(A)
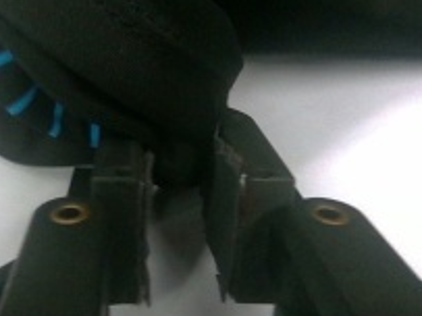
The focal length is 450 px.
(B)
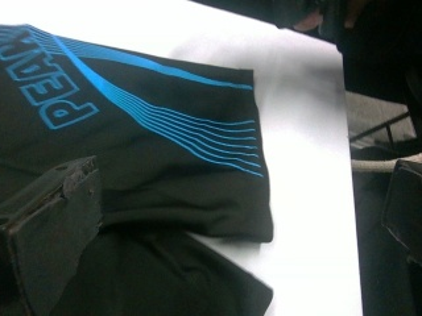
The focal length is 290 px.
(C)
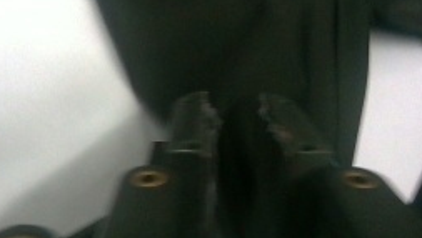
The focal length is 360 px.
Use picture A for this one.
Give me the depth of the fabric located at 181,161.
8.9cm
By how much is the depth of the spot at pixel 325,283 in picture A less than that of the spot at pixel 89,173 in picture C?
7.8cm
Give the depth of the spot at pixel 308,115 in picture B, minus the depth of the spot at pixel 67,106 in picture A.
21.7cm
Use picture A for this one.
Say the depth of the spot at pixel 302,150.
11.7cm
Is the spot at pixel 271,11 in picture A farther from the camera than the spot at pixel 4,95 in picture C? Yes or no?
No
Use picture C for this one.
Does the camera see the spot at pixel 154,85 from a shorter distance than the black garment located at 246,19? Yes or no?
Yes
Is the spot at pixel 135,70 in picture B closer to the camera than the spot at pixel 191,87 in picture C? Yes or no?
No
